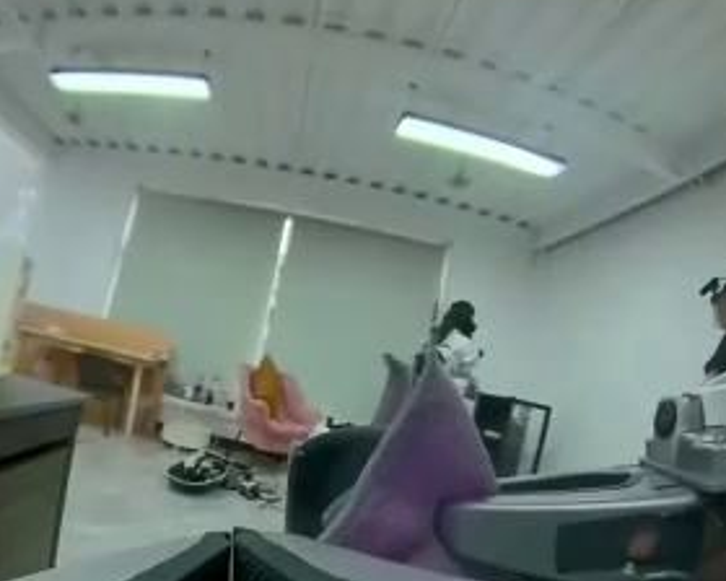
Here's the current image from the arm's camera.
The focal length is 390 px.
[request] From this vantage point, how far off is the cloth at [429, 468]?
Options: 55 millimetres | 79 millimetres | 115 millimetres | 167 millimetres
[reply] 167 millimetres
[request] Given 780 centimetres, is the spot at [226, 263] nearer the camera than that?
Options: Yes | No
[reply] Yes
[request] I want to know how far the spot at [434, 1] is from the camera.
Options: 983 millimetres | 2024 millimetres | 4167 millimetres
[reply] 2024 millimetres
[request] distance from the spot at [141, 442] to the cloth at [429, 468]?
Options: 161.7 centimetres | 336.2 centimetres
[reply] 336.2 centimetres
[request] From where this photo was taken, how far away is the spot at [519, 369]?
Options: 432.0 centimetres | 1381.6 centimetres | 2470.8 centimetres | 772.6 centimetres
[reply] 432.0 centimetres
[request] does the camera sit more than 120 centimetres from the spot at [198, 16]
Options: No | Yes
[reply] Yes
